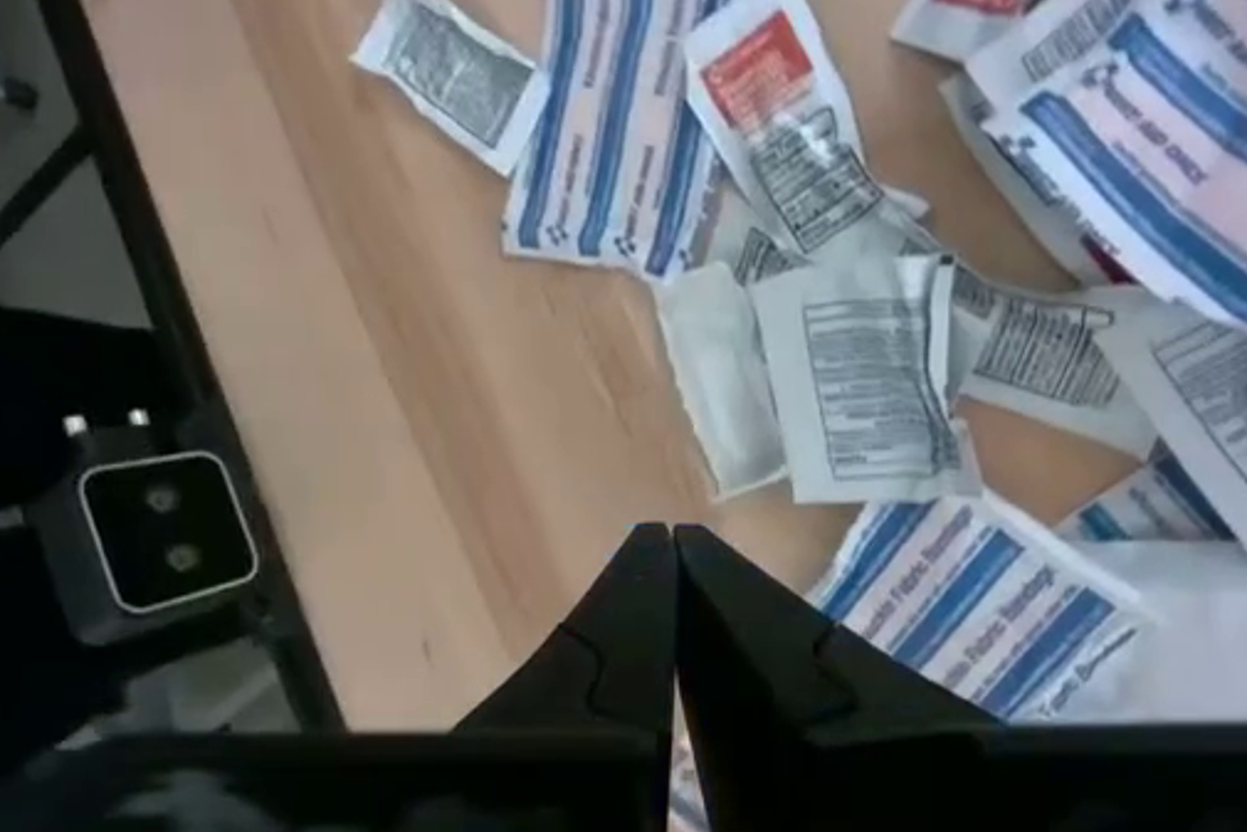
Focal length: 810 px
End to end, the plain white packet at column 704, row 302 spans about 5.1 cm.
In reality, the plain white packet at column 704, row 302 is 2.0 cm wide.
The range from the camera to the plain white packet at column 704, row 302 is 18.3 cm.
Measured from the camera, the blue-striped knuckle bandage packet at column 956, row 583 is 16.5 cm away.
